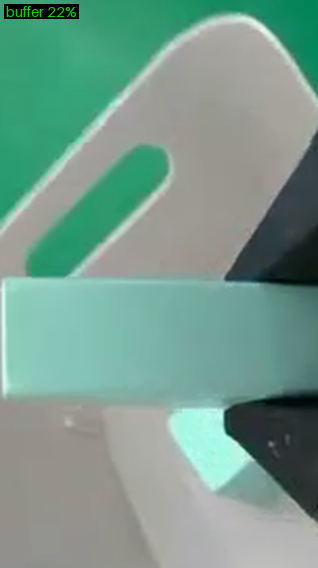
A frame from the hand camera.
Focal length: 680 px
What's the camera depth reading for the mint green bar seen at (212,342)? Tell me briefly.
The mint green bar seen at (212,342) sits about 91 millimetres away.

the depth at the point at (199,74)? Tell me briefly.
Close to 196 millimetres.

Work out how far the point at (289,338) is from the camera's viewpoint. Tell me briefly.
91 millimetres from the camera.

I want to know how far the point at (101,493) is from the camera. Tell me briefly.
About 230 millimetres.

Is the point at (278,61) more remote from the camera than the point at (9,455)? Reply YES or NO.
NO

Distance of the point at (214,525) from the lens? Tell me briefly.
It's roughly 216 millimetres from the lens.

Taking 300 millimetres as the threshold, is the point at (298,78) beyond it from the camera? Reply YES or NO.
NO

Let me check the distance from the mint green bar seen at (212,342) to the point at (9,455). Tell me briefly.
That's roughly 139 millimetres.

